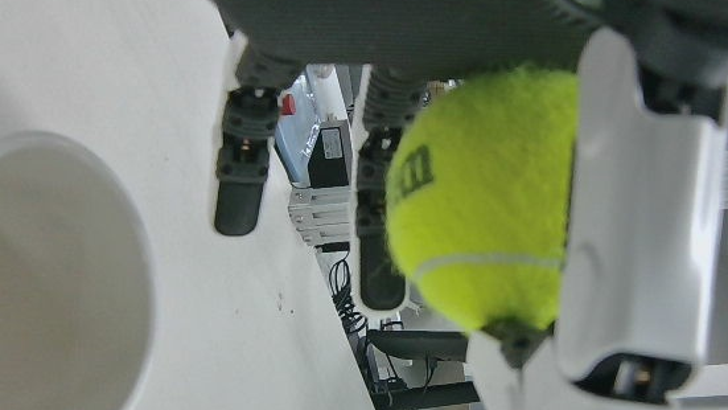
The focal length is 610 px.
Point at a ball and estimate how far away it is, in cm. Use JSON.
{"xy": [489, 195], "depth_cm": 11.0}
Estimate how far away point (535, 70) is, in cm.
11.1
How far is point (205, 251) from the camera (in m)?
0.46
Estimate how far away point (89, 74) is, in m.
0.34
